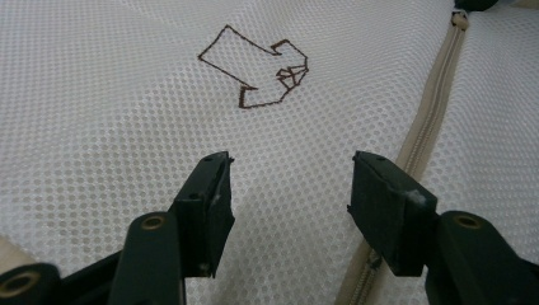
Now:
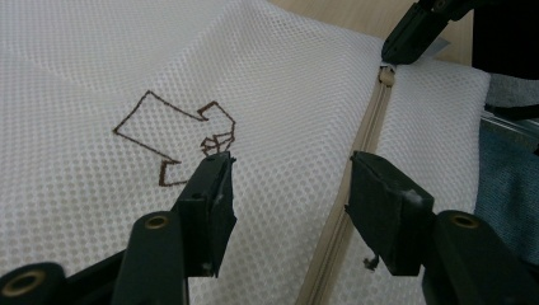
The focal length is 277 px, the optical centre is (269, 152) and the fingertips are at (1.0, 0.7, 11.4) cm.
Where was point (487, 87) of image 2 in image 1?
out of view
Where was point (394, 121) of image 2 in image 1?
[470, 61]
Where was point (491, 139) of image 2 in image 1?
out of view
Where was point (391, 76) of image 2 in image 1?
[466, 20]
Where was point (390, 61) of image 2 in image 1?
[464, 7]
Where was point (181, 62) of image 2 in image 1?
[255, 2]
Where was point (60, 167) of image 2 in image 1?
[154, 84]
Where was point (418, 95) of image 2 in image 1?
[495, 39]
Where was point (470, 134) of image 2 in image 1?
out of view
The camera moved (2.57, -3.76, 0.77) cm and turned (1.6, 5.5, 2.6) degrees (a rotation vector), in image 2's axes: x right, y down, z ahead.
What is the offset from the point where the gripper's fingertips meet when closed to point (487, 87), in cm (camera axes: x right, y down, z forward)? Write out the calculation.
Match in image 1: out of view, so can't triangulate
Depth by eye ≈ 19.9 cm
Right of the camera ≈ 15.9 cm
Down from the camera ≈ -4.8 cm
Offset = (right, down, depth) - fingertips = (15.9, -4.8, 19.9) - (1.0, 0.7, 11.4) = (14.9, -5.5, 8.5) cm
Between the fingers? no
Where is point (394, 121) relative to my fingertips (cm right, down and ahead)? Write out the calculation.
Match in image 1: (470, 61)
Lens distortion: small
Corrected for the turn = (470, 61) rotated by (-1.6, -5.5, -2.6) degrees = (427, 67)
Disparity in y = 67 - 121 = -54 px
Pixels from centre = 67 - 152 = -85 px
Depth = (focal length × move down - pixels from centre × move ahead) / disparity = (277 × (-3.76) - (-85) × 0.77) / (-54) = (-1041.52 - (-65.45)) / (-54) = -976.07 / (-54) = 18.1 cm
Right of the camera = (x - centre x) × depth / focal length = (394 - 269) × 18.1 / 277 = 8.2 cm
Down from the camera = (y - centre y) × depth / focal length = (121 - 152) × 18.1 / 277 = -2.0 cm
Offset = (right, down, depth) - fingertips = (8.2, -2.0, 18.1) - (1.0, 0.7, 11.4) = (7.2, -2.7, 6.7) cm
Between the fingers? no
